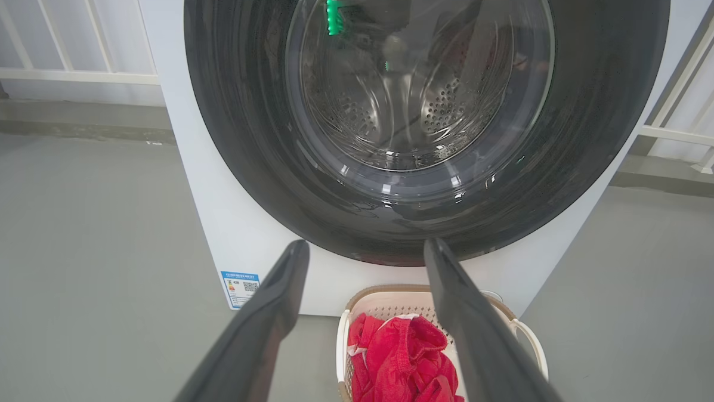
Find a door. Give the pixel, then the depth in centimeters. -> <597, 111>, 33.1 centimetres
